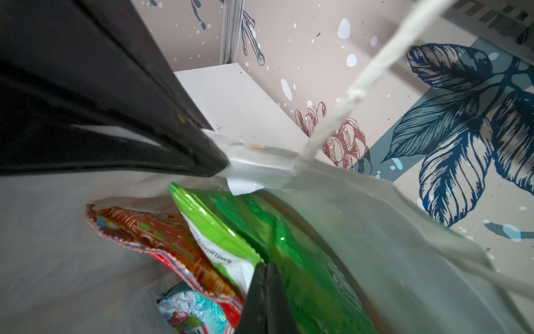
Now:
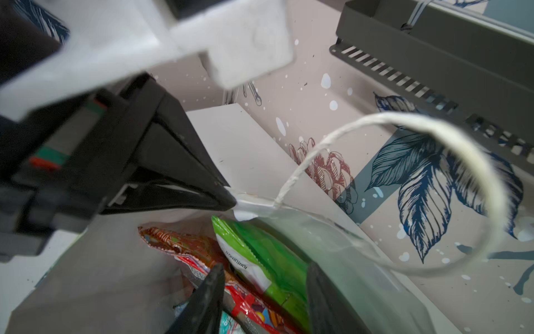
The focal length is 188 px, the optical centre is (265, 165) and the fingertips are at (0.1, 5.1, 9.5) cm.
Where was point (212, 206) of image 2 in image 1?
[184, 169]
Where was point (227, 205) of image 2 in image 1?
[211, 167]
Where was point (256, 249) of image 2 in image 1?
[254, 238]
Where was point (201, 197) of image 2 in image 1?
[163, 151]
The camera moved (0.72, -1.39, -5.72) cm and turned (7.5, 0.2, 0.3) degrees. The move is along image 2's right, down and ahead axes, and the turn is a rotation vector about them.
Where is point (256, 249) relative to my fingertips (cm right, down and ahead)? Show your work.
In image 1: (254, 238)
Lens distortion: small, but non-square pixels can throw off triangulation
Depth by eye ≈ 17.1 cm
Right of the camera ≈ -0.8 cm
Down from the camera ≈ 7.2 cm
Offset = (right, down, depth) - fingertips = (-0.8, 7.2, 17.1) - (0.1, 5.1, 9.5) = (-0.9, 2.1, 7.6) cm
Is that point where the fingertips would close? no
